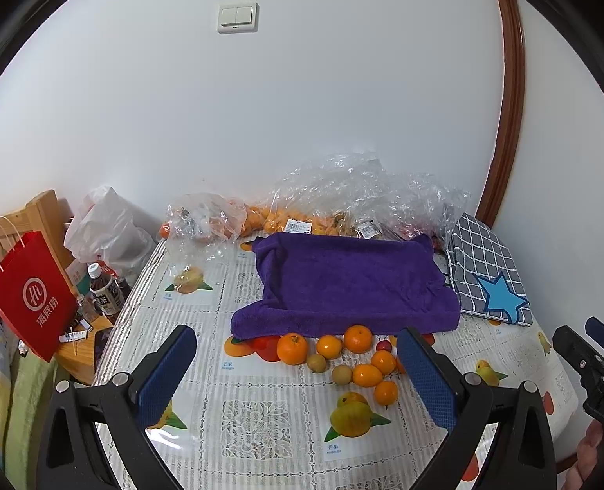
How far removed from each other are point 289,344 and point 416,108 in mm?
621

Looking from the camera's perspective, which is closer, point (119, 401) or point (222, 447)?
point (119, 401)

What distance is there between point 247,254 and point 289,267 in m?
0.094

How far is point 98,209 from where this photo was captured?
1.299 feet

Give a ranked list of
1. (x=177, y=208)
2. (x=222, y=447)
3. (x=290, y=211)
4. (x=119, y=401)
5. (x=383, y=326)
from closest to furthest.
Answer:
(x=119, y=401)
(x=222, y=447)
(x=383, y=326)
(x=177, y=208)
(x=290, y=211)

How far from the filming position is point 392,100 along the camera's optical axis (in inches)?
19.44

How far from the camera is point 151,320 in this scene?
1.044 ft

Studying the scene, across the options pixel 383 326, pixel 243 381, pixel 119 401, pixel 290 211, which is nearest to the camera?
pixel 119 401

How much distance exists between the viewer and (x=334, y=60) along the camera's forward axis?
1.425 feet

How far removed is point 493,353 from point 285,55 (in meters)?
0.742

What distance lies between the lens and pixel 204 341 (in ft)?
0.999

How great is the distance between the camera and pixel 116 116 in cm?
42.9

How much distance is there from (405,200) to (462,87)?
1.351 feet

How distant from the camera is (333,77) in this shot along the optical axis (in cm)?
46.0

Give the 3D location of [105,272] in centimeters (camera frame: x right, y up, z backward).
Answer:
(-41.0, -5.1, -37.5)

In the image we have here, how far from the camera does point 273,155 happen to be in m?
0.556

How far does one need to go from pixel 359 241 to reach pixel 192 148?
0.457 m

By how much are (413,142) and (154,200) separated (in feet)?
2.390

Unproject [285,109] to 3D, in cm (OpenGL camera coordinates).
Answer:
(-3.7, 31.7, -49.7)

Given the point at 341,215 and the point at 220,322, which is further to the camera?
the point at 341,215

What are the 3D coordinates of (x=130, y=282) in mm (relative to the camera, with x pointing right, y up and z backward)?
(-432, -88, -491)

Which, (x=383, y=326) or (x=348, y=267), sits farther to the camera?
(x=348, y=267)

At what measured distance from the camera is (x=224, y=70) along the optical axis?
0.425 m
